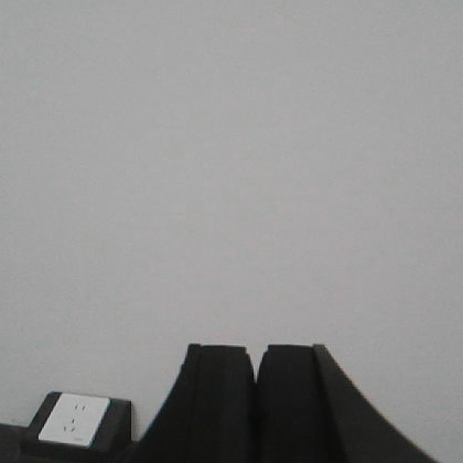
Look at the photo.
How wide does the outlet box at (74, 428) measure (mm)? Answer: 109 millimeters
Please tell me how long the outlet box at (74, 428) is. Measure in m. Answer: I make the outlet box at (74, 428) about 0.157 meters.
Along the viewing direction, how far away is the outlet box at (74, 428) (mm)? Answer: 858 millimeters from the camera.
